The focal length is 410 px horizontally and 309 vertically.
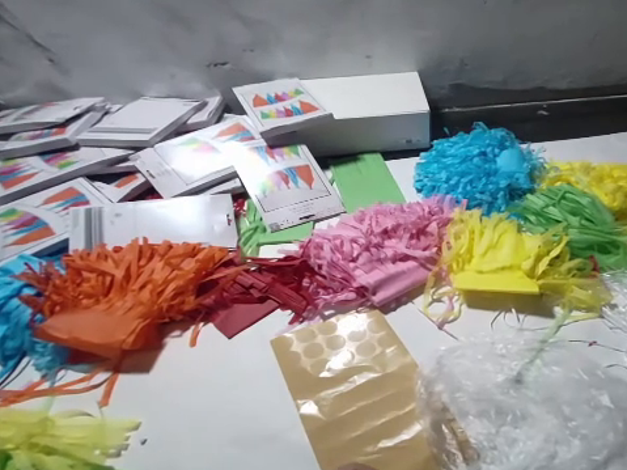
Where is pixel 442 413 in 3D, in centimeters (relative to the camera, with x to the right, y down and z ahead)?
(15.7, 29.1, 49.0)

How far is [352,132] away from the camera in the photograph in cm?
88.2

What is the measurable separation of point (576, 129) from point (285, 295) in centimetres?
81.5

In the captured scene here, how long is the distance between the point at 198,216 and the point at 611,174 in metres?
0.811

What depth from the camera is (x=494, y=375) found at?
0.500m

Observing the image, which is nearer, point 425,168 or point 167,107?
point 425,168

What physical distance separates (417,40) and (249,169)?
528mm

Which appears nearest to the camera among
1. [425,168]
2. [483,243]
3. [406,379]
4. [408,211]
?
[406,379]

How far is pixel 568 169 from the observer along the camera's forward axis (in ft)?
2.383

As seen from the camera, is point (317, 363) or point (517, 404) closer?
point (517, 404)

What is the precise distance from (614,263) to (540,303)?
0.503 ft

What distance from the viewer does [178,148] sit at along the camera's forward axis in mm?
918

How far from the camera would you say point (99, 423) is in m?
0.612

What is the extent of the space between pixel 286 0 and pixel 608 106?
84.7 cm

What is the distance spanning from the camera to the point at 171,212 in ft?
2.736

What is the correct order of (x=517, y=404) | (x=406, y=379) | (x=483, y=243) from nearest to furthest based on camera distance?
(x=517, y=404)
(x=406, y=379)
(x=483, y=243)

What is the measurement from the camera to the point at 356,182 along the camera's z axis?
2.895 ft

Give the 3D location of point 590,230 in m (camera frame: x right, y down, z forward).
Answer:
(0.451, -0.009, 0.600)

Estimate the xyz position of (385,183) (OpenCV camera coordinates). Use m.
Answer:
(0.153, -0.146, 0.873)

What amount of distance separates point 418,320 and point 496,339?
0.119 m

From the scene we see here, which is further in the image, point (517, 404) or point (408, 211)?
point (408, 211)

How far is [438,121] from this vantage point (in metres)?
1.070

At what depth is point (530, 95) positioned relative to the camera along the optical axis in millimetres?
972
